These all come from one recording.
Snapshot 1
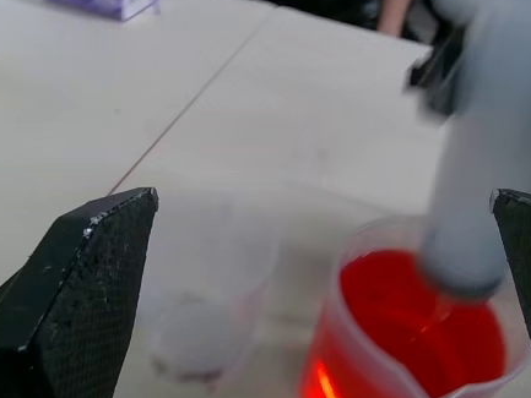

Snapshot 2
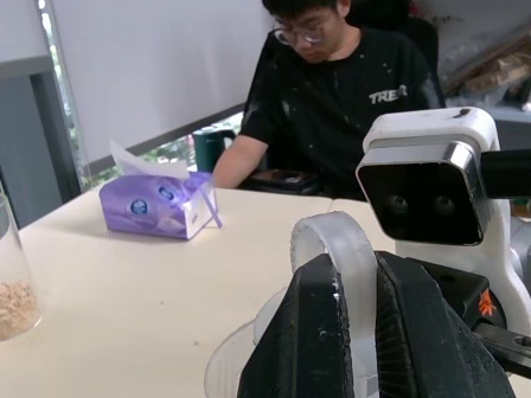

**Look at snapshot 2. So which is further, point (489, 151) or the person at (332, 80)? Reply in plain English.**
That's the person at (332, 80).

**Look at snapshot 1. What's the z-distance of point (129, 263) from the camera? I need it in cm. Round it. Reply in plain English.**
Looks like 9 centimeters.

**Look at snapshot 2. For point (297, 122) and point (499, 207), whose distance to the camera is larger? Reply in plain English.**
Point (297, 122) is deeper.

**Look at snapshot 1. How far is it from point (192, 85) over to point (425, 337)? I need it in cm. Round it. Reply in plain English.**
Roughly 36 centimeters in a straight line.

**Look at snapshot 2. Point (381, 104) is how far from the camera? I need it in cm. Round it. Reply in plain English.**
Roughly 107 centimeters.

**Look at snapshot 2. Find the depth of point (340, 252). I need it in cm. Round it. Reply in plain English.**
Roughly 9 centimeters.

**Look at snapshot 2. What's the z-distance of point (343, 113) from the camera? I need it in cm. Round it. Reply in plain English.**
It's about 106 centimeters away.

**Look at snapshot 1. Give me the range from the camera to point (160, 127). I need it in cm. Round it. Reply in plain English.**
Approximately 45 centimeters.

